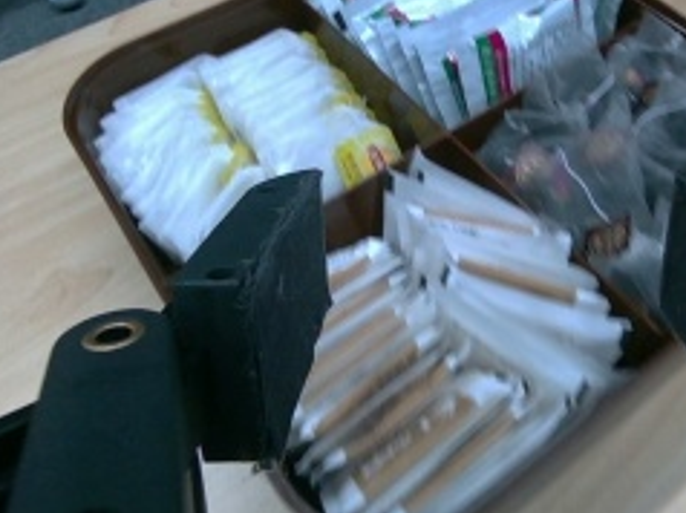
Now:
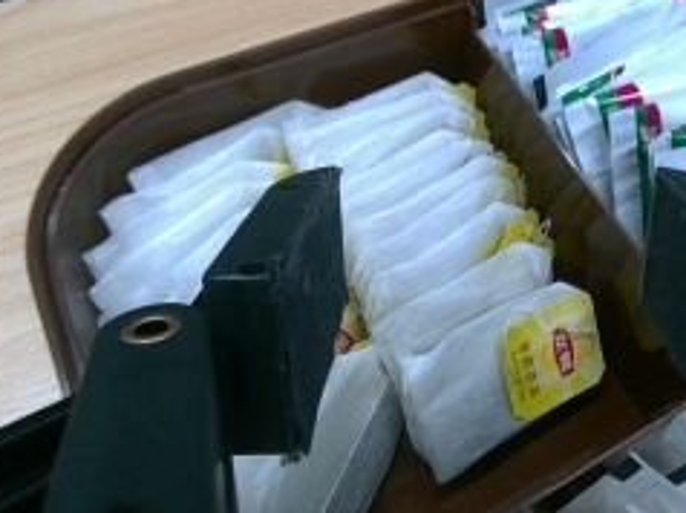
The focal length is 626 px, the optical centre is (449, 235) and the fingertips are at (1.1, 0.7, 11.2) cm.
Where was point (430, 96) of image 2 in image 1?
[285, 41]
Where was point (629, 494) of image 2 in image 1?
[398, 197]
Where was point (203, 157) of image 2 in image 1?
[153, 90]
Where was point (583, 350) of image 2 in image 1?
[390, 158]
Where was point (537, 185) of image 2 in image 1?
[358, 80]
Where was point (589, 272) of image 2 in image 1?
[391, 119]
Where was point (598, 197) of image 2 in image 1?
[389, 77]
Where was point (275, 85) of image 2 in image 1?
[188, 45]
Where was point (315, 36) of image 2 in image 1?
[204, 14]
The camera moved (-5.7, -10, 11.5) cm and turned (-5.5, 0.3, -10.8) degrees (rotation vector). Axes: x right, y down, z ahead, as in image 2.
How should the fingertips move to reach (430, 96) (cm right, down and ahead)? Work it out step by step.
Same point in image 1: (285, 41)
Lens distortion: small
Without the rotation = (285, 41) rotated by (5.5, -0.3, 10.8) degrees = (322, -56)
Parallax in y = -56 - 96 = -152 px
Pixels from centre = -56 - 235 = -291 px
Depth = (focal length · move down - pixels from centre · move ahead) / parallax = (626 · (-10) - (-291) · 11.5) / (-152) = (-6260 - (-3346.5)) / (-152) = -2913.5 / (-152) = 19.2 cm
Right of the camera = (x - centre x) · depth / focal length = (430 - 449) · 19.2 / 626 = -0.6 cm
Down from the camera = (y - centre y) · depth / focal length = (96 - 235) · 19.2 / 626 = -4.3 cm
From the fingertips = (right, down, depth) - fingertips = (-0.6, -4.3, 19.2) - (1.1, 0.7, 11.2) = (-1.7, -5.0, 8.0) cm
Would closing now pinch that exact spot? no
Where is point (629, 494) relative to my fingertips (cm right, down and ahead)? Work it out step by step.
Same point in image 1: (398, 197)
Lens distortion: small
Without the rotation = (398, 197) rotated by (5.5, -0.3, 10.8) degrees = (408, 127)
Parallax in y = 127 - 494 = -367 px
Pixels from centre = 127 - 235 = -108 px
Depth = (focal length · move down - pixels from centre · move ahead) / parallax = (626 · (-10) - (-108) · 11.5) / (-367) = (-6260 - (-1242)) / (-367) = -5018 / (-367) = 13.7 cm
Right of the camera = (x - centre x) · depth / focal length = (629 - 449) · 13.7 / 626 = 3.9 cm
Down from the camera = (y - centre y) · depth / focal length = (494 - 235) · 13.7 / 626 = 5.7 cm
From the fingertips = (right, down, depth) - fingertips = (3.9, 5.7, 13.7) - (1.1, 0.7, 11.2) = (2.8, 5.0, 2.5) cm
Would closing now pinch that exact spot? no
